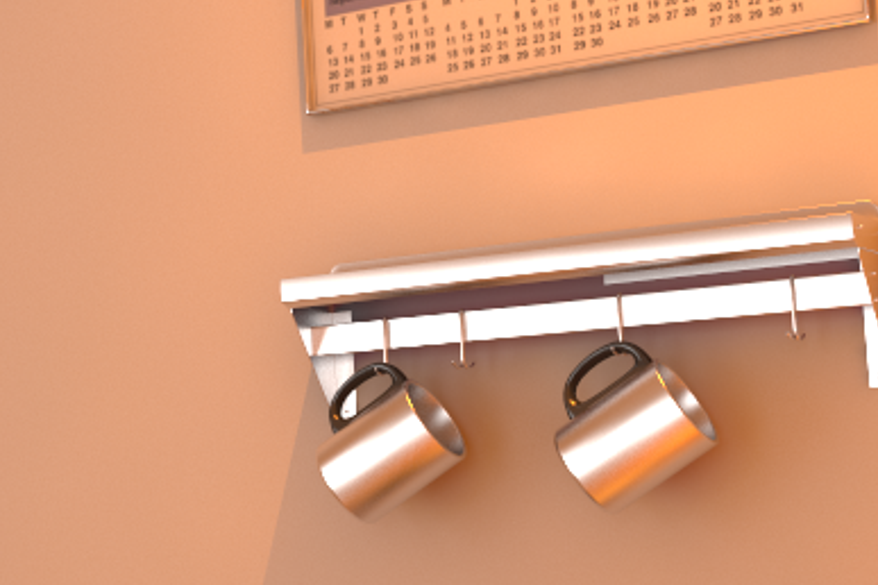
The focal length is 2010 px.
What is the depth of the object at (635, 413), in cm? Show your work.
Edge pixels: (584, 358), (668, 478)
Physical span ~ 9.4 cm
Apparent span = sqrt((668 - 584)**2 + (478 - 358)**2) = 146 px
Depth = focal length * physical span / apparent span = 2010 * 9.4 / 146 = 129.4 cm
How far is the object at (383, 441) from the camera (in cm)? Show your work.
Edge pixels: (326, 484), (437, 399)
Physical span ~ 9.6 cm
Apparent span = sqrt((437 - 326)**2 + (484 - 399)**2) = 140 px
Depth = focal length * physical span / apparent span = 2010 * 9.6 / 140 = 137.8 cm
